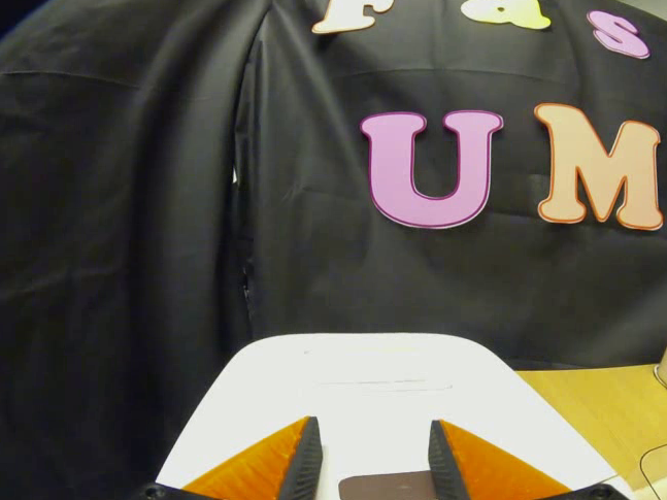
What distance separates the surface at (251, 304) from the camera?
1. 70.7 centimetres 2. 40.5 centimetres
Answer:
1
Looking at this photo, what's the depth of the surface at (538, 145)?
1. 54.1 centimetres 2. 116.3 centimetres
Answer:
1
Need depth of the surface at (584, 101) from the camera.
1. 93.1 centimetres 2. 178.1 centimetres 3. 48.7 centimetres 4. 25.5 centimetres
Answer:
3
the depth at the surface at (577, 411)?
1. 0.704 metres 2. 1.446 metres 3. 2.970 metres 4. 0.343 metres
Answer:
4
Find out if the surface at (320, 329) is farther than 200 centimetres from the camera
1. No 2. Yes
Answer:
1
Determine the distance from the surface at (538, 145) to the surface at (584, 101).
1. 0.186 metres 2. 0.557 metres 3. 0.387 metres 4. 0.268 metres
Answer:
1
